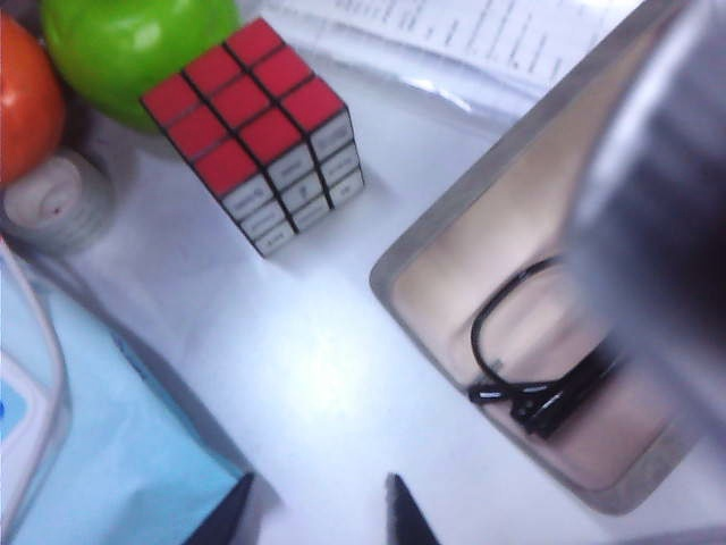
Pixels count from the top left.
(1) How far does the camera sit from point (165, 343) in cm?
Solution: about 22.2 cm
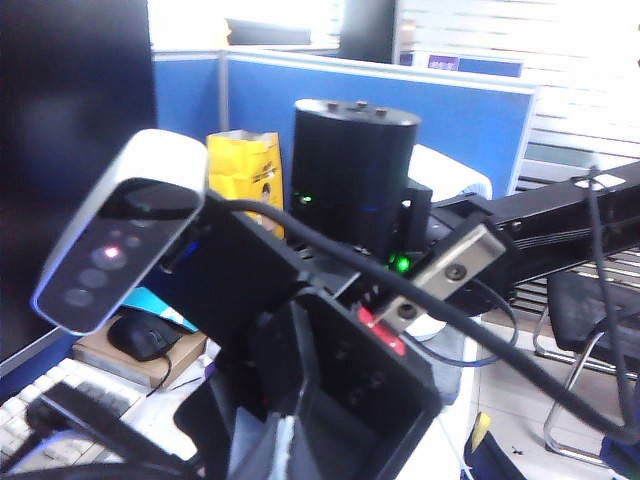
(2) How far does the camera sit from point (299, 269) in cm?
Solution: about 15.5 cm
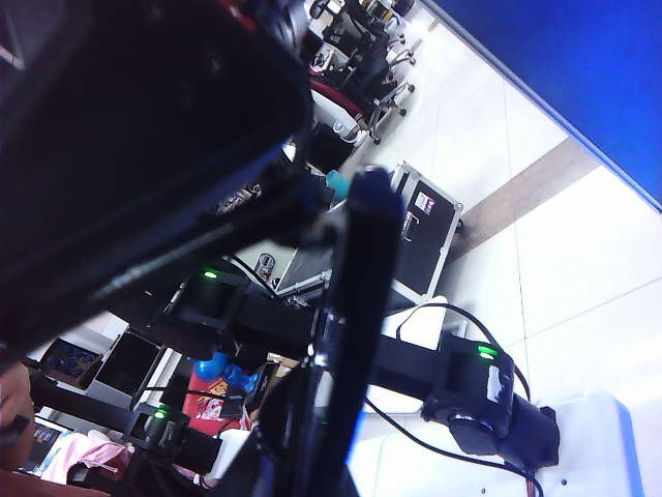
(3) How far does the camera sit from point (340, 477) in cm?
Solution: about 7.8 cm
